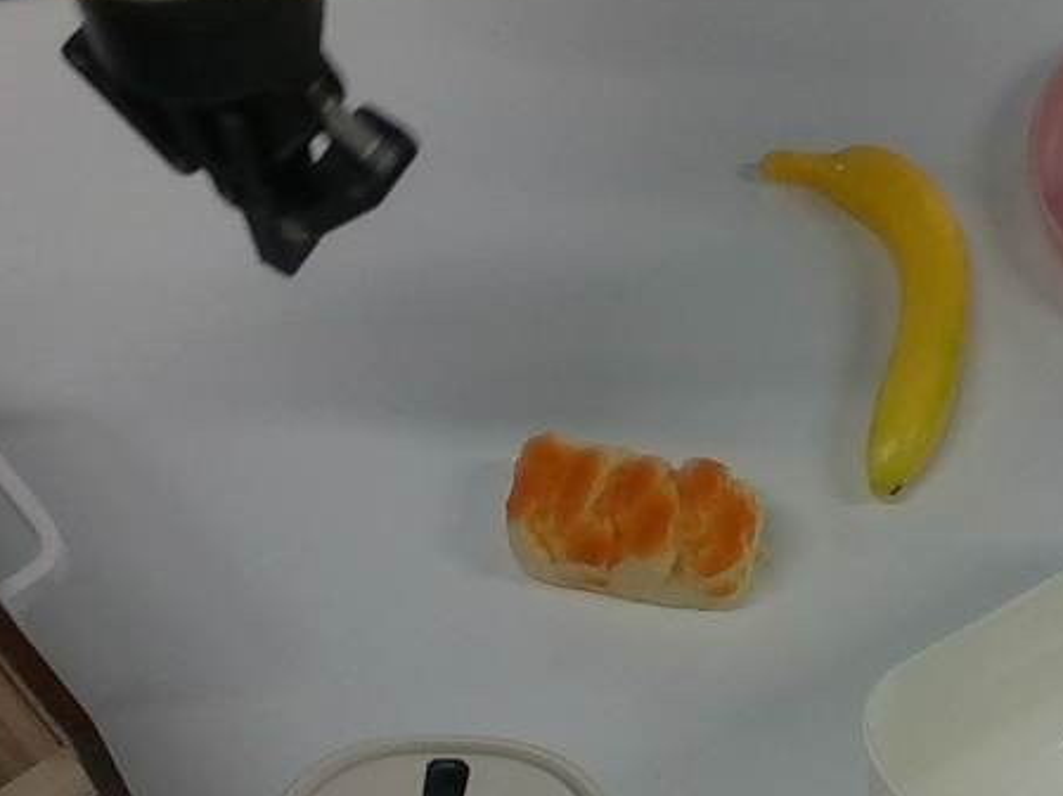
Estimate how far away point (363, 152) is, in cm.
68.2
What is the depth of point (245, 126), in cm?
67.6
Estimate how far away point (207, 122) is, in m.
0.700
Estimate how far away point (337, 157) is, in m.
0.691
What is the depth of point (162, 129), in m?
0.723
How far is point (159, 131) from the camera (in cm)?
72.3
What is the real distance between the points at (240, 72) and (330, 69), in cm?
3.9
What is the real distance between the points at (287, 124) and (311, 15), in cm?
4.2
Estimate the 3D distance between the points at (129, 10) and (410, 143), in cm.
10.7
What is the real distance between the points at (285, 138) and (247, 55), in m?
0.054
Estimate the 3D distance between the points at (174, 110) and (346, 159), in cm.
5.8
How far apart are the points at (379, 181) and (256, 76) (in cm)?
5.6
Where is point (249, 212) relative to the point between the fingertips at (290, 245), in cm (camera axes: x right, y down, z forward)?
-0.7, -0.5, -3.3
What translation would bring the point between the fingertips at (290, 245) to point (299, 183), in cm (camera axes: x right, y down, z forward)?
1.5, -1.1, -5.2
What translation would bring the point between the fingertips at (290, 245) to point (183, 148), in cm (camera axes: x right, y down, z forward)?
-2.5, -2.3, -5.1
